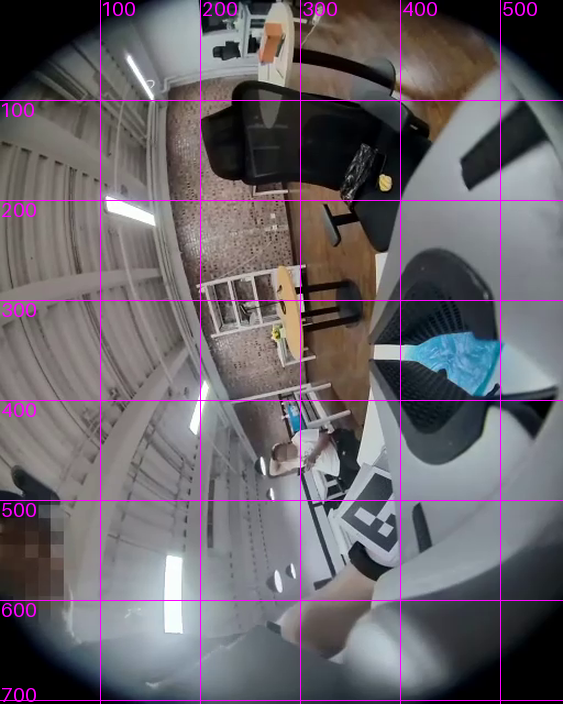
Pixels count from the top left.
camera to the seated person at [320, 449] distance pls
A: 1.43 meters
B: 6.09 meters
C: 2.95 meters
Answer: A
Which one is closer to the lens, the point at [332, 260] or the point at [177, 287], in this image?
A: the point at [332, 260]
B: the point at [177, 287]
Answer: A
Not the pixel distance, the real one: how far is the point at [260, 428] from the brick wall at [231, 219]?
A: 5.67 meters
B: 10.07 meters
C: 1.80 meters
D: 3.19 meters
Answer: A
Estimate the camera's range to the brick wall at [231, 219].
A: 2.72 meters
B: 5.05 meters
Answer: A
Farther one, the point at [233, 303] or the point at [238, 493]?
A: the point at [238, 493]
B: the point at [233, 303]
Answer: A
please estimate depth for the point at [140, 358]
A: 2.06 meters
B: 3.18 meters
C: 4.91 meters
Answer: A
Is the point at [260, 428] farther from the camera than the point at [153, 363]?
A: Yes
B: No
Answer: A
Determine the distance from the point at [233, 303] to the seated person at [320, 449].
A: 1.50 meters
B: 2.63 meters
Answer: B
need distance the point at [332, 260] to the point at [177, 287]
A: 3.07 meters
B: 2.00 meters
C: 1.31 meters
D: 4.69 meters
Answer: A
